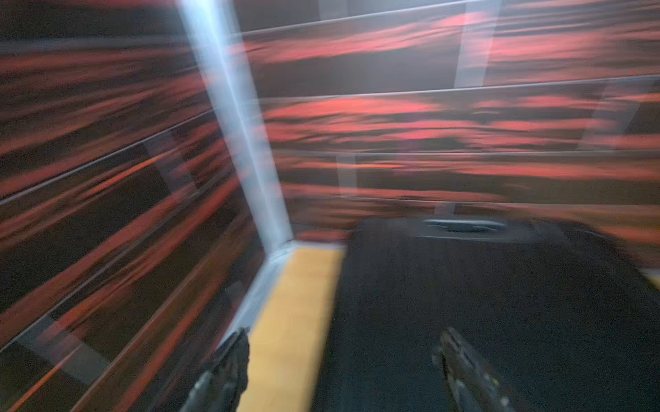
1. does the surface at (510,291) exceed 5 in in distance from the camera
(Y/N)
Y
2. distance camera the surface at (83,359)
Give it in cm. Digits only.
28.1
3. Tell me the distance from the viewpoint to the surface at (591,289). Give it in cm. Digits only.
26.7
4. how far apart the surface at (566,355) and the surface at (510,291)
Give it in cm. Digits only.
6.9
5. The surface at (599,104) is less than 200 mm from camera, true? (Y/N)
N
